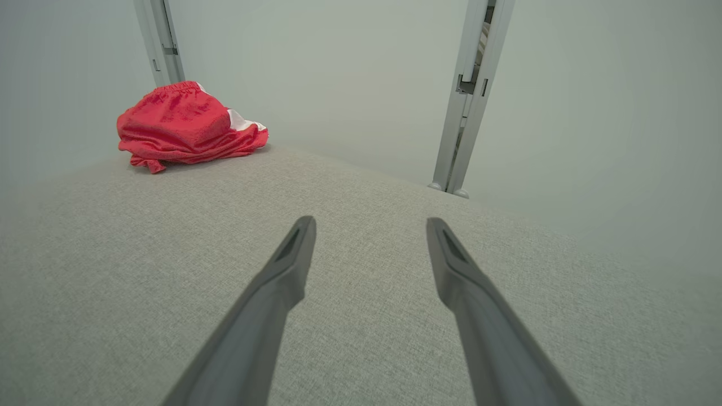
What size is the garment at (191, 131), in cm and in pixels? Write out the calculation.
Real size: about 13.2 cm
Edges: (182, 82), (197, 162)
Apparent size = sqrt((197 - 182)^2 + (162 - 82)^2) = 81 px
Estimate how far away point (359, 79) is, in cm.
70.1
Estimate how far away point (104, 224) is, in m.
0.311
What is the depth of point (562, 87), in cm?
52.1
